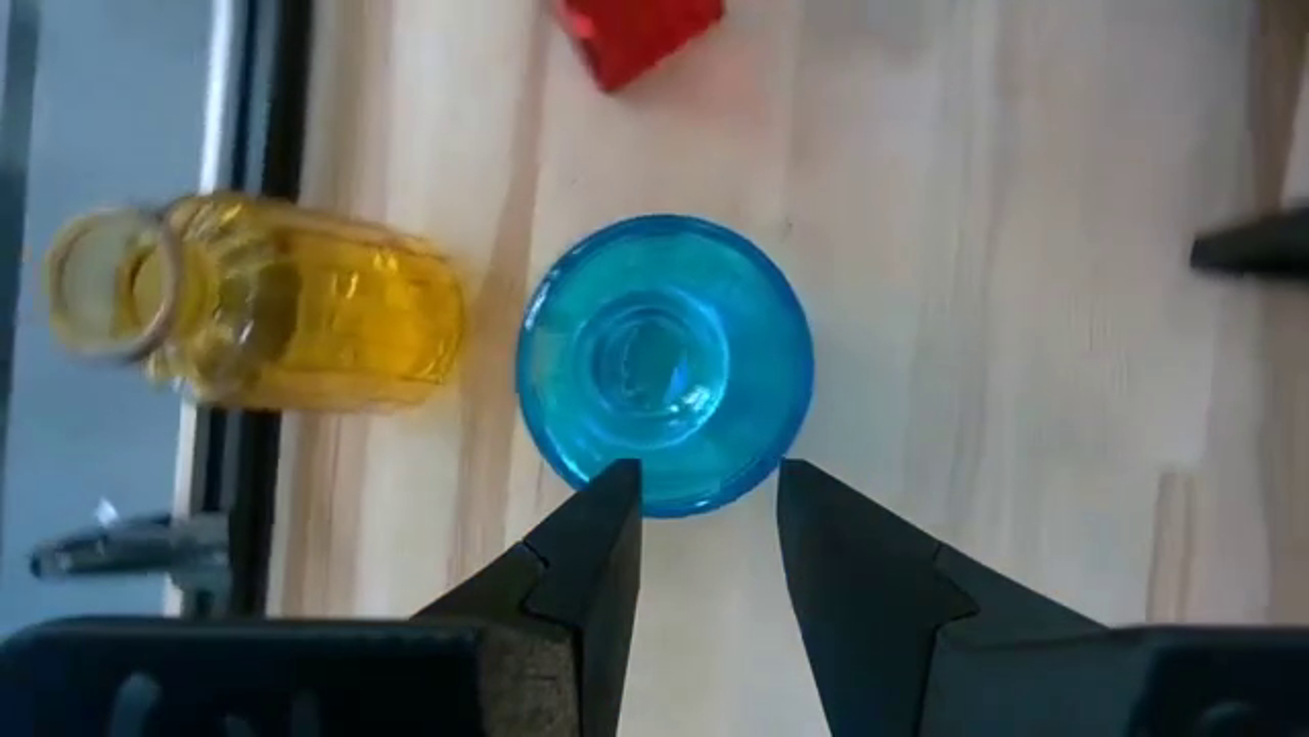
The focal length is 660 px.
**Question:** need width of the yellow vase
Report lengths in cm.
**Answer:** 5.2 centimeters.

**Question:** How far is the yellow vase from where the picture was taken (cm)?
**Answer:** 16.5 centimeters.

